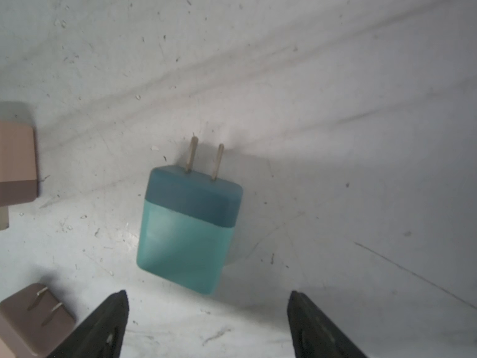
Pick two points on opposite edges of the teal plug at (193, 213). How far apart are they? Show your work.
Actual span ≈ 4.1 cm
Endpoints: (144, 201), (235, 224)
Span in the image = √((235 - 144)² + (224 - 201)²) = 94 px
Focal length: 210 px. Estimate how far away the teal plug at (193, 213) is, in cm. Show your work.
Depth = focal length · actual span / span in the image = 210 · 4.1 / 94 = 9.2 cm
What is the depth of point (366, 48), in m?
0.089
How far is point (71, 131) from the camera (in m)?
0.124
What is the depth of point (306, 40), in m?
0.093
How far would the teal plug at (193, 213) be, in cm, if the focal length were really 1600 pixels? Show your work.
Depth = focal length · actual span / span in the image = 1600 · 4.1 / 94 = 69.8 cm
